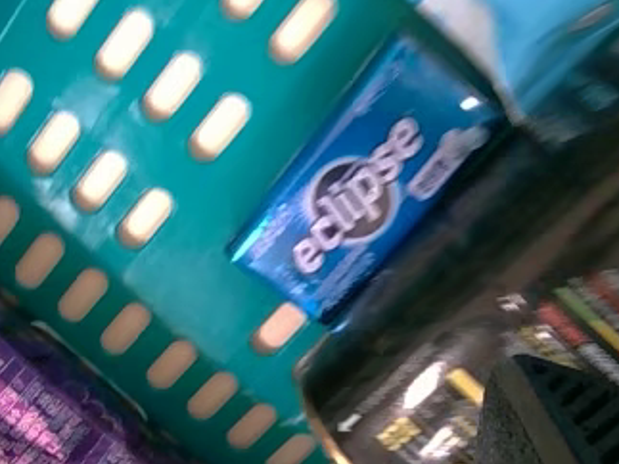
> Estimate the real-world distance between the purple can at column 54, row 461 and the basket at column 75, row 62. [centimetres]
Looks like 11.5 cm.
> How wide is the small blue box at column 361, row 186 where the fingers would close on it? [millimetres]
Around 36 mm across.
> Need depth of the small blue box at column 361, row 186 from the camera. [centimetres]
It's roughly 20.2 cm from the lens.
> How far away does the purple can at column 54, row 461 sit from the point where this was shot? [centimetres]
I'd say 21.1 cm.
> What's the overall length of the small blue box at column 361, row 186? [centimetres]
It's 7.5 cm long.
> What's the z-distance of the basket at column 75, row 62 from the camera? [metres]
The camera is 0.217 m from the basket at column 75, row 62.
